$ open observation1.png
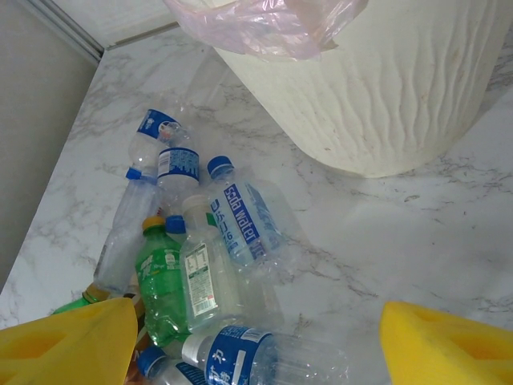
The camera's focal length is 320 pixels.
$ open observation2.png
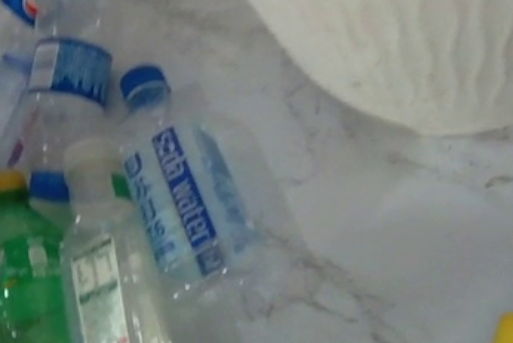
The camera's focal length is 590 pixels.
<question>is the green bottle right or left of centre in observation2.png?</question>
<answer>left</answer>
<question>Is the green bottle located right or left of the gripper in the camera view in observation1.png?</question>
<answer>left</answer>
